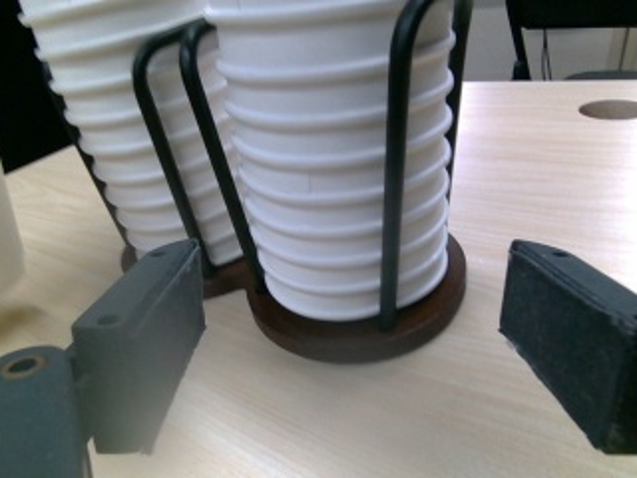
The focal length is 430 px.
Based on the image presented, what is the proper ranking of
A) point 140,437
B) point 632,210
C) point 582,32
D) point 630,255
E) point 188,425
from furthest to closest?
point 582,32
point 632,210
point 630,255
point 188,425
point 140,437

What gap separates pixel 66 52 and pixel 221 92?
6.4 centimetres

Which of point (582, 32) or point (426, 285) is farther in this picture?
point (582, 32)

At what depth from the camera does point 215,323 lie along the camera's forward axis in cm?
21.3

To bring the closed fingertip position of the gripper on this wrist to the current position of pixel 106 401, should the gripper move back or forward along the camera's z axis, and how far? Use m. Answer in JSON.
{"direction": "back", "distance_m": 0.041}

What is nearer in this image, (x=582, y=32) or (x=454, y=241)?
(x=454, y=241)

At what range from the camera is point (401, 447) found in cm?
14.7

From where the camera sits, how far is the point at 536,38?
4.395ft

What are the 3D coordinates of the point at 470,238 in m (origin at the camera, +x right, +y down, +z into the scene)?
(0.084, -0.001, 0.239)

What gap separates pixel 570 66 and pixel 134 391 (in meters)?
1.601

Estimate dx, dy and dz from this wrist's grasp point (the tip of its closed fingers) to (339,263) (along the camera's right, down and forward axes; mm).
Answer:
(0, 3, 50)

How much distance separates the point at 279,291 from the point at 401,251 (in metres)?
0.056

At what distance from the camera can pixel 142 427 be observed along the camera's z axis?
0.241 ft

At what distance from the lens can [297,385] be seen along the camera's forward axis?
175 mm

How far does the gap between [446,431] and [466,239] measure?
116 mm

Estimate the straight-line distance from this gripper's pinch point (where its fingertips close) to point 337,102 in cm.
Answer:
5.2

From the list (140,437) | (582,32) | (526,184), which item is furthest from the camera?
(582,32)

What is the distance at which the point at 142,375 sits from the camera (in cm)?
7.3

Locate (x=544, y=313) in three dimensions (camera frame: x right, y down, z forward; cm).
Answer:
(4.4, 1.5, 8.4)

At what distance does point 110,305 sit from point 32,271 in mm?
259

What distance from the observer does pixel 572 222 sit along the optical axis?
23.5cm

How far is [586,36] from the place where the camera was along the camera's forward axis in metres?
1.271

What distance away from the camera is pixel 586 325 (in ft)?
0.238

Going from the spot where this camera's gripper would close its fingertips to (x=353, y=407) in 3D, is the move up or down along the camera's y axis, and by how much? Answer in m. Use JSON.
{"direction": "down", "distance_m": 0.057}

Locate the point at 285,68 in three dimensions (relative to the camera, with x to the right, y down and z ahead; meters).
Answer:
(-0.010, -0.051, 0.130)

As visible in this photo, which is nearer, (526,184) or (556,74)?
(526,184)

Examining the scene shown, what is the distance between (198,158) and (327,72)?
0.098m
